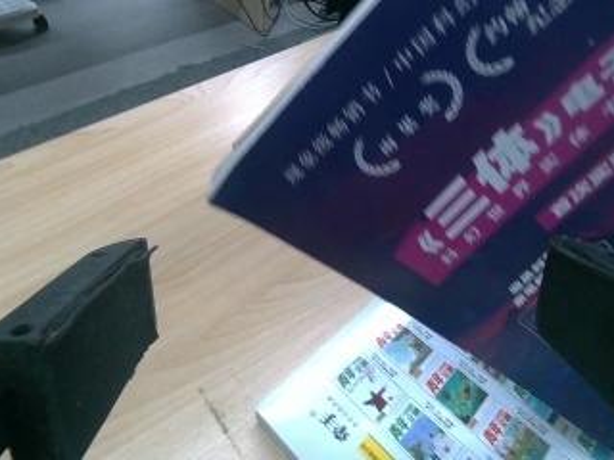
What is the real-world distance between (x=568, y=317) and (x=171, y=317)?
0.743 feet

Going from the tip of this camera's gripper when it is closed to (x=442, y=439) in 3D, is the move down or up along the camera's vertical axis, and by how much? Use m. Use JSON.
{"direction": "down", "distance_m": 0.099}

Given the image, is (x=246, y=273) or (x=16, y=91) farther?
(x=16, y=91)

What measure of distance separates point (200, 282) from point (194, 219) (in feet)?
0.182

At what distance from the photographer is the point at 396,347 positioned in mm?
240

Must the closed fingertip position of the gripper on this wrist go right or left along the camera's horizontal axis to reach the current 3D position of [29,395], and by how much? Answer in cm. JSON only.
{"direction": "left", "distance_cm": 4.6}

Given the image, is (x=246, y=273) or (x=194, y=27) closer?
(x=246, y=273)

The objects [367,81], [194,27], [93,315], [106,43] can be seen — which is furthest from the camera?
[194,27]

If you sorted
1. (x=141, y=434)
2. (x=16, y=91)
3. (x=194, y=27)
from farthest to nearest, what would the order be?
(x=194, y=27), (x=16, y=91), (x=141, y=434)

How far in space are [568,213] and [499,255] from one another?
0.023 metres

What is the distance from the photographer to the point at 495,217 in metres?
0.126

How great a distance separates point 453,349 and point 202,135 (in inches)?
10.57

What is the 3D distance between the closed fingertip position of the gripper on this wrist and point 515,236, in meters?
0.059

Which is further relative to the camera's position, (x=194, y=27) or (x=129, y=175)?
(x=194, y=27)

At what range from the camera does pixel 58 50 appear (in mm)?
1508

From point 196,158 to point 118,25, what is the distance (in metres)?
1.642

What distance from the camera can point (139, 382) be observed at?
232 mm

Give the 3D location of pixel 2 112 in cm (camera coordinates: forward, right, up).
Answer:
(127.2, -94.9, 36.8)

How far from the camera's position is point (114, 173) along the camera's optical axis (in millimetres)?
333

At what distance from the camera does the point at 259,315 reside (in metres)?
0.264

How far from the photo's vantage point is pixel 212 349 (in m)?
0.248

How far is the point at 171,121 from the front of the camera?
0.379m

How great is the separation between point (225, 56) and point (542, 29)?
1626 mm

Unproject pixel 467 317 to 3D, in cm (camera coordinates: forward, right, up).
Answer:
(14.4, 5.5, -3.0)

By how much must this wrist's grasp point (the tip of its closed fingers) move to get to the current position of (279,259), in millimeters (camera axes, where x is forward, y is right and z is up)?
(179, -27, -13)

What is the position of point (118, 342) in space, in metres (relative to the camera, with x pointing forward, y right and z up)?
(0.075, -0.035, -0.021)

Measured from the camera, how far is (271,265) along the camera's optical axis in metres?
0.289
